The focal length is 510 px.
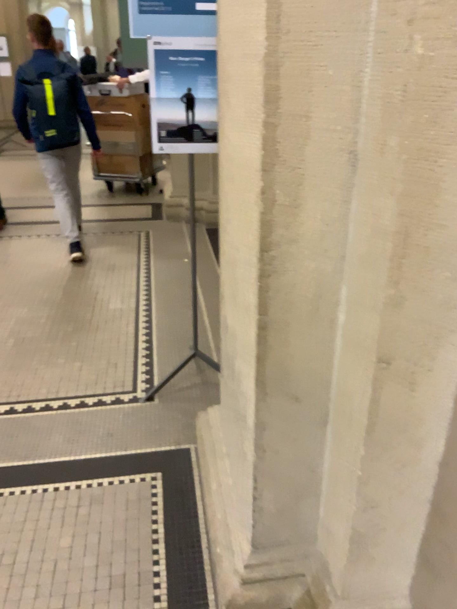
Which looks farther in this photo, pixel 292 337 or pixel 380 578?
pixel 380 578

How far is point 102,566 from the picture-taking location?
1.62 metres

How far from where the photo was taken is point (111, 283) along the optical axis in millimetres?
3646

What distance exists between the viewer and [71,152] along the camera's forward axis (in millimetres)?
3920

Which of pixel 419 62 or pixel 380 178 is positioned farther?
pixel 380 178

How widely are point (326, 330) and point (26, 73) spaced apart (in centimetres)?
351

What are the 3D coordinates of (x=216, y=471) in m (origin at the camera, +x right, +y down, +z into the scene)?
(-0.04, 0.55, 1.68)

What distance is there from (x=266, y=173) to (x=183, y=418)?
5.14ft

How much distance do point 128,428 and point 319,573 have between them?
1147 mm

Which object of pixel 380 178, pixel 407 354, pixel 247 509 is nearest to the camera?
pixel 380 178

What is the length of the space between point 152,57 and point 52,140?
2.03m

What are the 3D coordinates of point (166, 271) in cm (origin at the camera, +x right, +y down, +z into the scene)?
(-47, -24, 384)

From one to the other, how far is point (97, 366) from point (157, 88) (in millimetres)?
1416

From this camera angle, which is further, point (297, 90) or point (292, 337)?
point (292, 337)

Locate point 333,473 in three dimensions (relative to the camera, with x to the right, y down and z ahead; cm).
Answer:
(24, 40, 119)

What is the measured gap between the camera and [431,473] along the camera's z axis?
1072 mm

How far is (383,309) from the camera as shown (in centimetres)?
89

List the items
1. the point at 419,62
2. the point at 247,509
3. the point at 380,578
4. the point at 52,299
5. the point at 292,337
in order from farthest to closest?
the point at 52,299
the point at 247,509
the point at 380,578
the point at 292,337
the point at 419,62

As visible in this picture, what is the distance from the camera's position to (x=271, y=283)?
1.03 meters

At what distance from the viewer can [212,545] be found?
1555 millimetres

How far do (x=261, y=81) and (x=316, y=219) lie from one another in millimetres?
268

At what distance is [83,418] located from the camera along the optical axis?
7.51ft

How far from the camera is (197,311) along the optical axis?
234 cm
